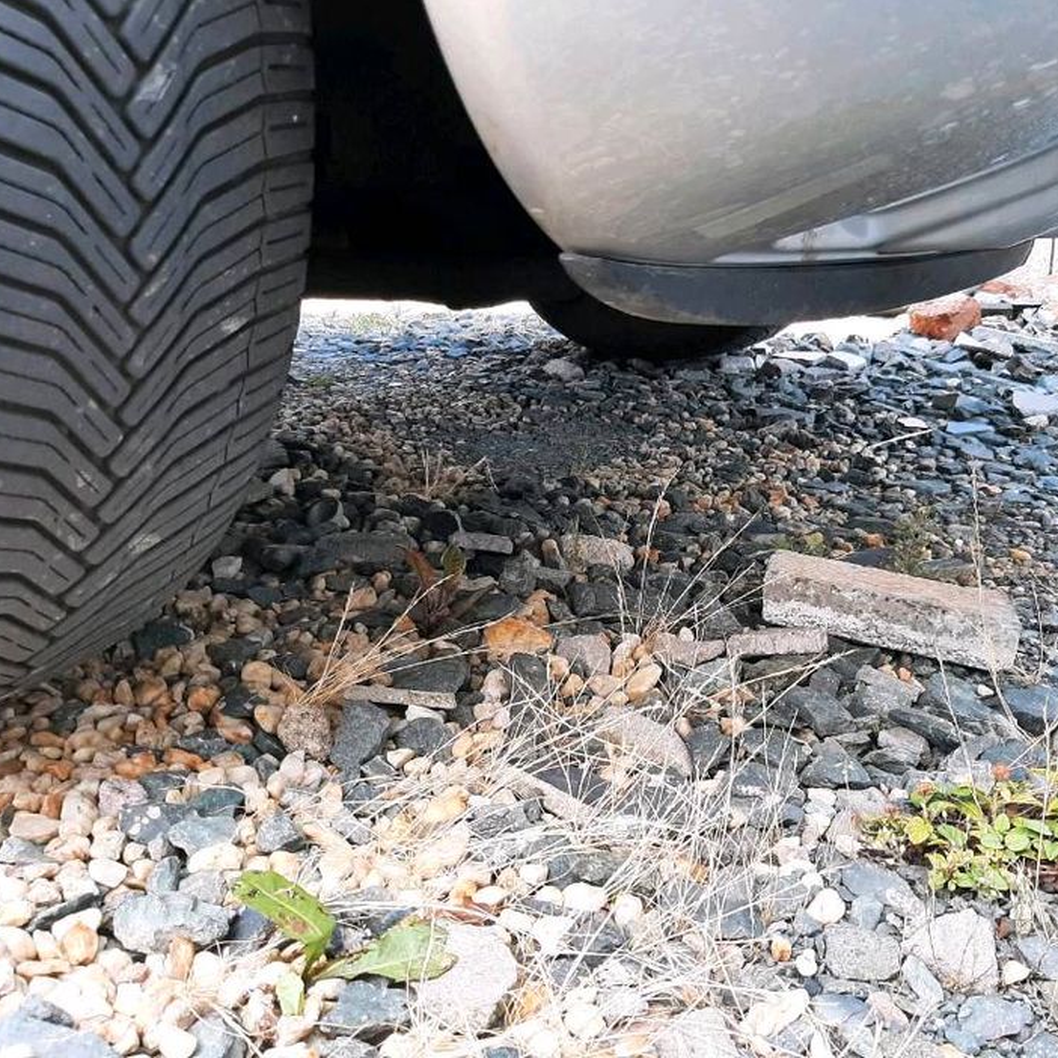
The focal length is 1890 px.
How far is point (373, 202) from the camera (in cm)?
148.7
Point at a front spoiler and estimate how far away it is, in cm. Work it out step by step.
Position in the image: (782, 284)
Opposite edges: (588, 293), (1027, 256)
Span in the image = sqrt((1027 - 588)**2 + (293 - 256)**2) = 441 px
Physical span ~ 26.5 cm
Distance from the camera = focal length * physical span / span in the image = 1890 * 26.5 / 441 = 113.6 cm
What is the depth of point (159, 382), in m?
0.994
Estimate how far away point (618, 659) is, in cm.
123.0
